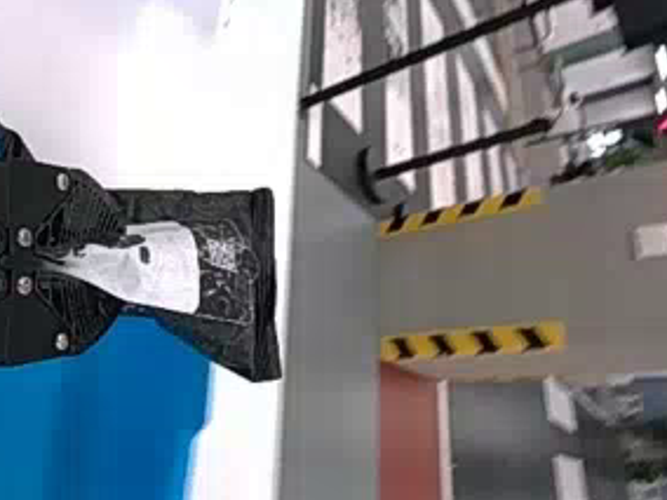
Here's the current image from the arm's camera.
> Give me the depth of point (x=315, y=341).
2.00m
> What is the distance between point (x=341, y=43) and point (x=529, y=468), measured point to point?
4.05m
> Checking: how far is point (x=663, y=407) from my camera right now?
11.28m
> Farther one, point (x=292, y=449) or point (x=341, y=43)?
point (x=341, y=43)
